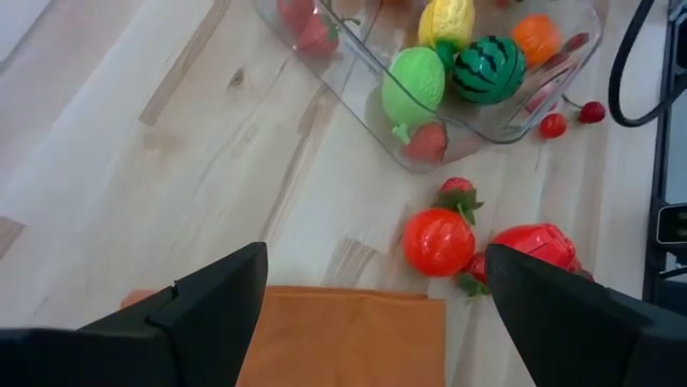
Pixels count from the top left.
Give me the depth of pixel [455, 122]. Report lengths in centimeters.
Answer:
Roughly 33.8 cm from the viewpoint.
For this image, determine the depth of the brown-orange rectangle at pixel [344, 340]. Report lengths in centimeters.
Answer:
It's 25.8 cm away.
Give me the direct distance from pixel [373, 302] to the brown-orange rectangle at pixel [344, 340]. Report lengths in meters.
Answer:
I'd say 0.035 m.
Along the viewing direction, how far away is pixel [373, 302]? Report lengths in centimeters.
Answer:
The depth is 26.5 cm.
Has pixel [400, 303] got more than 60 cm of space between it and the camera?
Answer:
No.
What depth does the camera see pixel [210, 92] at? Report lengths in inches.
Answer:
About 11.0 in from the camera.
